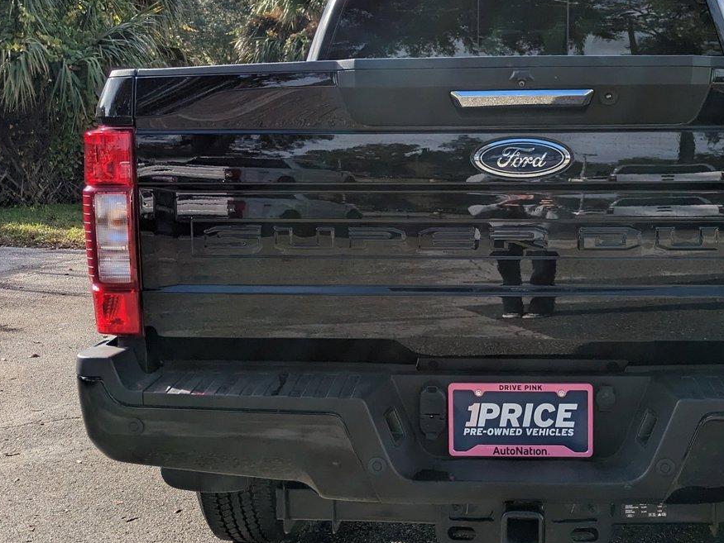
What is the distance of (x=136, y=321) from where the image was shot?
8.38 ft

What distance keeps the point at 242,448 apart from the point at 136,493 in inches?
70.2

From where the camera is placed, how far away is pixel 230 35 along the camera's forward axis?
4780cm

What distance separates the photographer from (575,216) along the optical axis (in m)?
2.29

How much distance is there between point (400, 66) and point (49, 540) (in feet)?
7.68

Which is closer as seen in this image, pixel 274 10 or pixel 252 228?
pixel 252 228

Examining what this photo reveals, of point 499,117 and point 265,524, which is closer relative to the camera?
point 499,117

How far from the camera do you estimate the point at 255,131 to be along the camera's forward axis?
2414mm

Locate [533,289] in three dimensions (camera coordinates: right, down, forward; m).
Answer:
(0.44, 0.05, 2.34)

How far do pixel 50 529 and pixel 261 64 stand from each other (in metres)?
2.23

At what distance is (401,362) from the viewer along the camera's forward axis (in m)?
2.48

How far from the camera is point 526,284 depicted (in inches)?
92.3

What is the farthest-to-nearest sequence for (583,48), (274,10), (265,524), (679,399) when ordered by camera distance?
(274,10)
(583,48)
(265,524)
(679,399)

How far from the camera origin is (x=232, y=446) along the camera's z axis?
2.42 meters

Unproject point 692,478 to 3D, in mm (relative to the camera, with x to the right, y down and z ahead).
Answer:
(825, 517, 2225)

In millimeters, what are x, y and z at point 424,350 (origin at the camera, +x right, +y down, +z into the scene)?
(170, 211, 2447)

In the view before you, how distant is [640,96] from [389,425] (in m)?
1.06

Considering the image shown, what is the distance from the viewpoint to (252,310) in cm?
249

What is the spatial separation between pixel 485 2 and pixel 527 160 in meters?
1.83

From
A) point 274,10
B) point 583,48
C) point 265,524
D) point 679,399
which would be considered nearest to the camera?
point 679,399

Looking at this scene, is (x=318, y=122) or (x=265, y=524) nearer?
(x=318, y=122)

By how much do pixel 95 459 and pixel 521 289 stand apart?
278cm

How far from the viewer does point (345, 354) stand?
8.21ft
